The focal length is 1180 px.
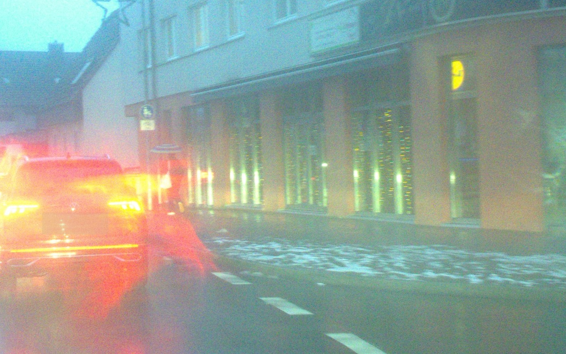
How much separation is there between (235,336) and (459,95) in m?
13.1

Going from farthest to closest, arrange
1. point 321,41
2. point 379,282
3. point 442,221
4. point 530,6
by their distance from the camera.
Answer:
point 321,41
point 442,221
point 530,6
point 379,282

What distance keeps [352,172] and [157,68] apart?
1555 cm

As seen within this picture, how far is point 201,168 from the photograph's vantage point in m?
35.2

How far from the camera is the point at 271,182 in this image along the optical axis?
2863 cm

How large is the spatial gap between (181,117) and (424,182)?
1402 centimetres

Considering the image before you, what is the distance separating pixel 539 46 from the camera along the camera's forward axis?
18497mm

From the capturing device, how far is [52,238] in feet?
43.0

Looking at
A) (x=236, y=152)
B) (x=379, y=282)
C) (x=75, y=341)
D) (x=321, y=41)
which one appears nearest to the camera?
(x=75, y=341)

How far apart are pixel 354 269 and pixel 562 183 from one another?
5.66 metres

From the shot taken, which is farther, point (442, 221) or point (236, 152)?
point (236, 152)

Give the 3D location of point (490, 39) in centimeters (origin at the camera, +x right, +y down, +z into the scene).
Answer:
(336, -221, 1916)

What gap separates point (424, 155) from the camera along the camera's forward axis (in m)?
21.0

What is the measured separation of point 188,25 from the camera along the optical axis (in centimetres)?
3467

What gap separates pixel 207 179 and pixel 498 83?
16436 millimetres

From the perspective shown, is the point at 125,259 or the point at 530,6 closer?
the point at 125,259

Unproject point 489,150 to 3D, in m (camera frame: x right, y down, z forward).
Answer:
(3.38, -0.43, 19.28)

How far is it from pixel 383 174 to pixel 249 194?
8061 mm

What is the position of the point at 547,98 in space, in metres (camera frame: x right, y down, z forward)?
(4.14, -1.21, 18.50)

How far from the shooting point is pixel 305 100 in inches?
1051

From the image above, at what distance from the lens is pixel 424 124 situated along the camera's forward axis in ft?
68.7

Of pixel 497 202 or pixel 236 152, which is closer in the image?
pixel 497 202

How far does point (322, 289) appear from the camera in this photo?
14897 mm
